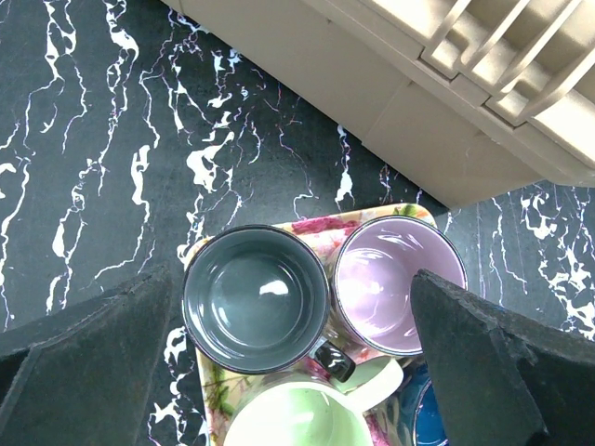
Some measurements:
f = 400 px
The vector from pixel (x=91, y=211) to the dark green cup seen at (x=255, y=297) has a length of 15 centimeters.
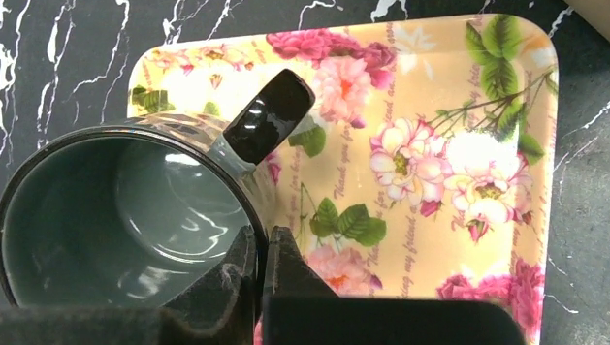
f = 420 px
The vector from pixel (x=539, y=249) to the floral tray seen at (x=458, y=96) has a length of 7 centimeters.
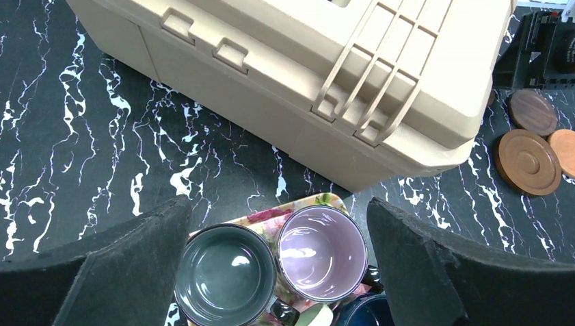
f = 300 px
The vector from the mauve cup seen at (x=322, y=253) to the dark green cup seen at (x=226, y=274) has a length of 11 centimeters.
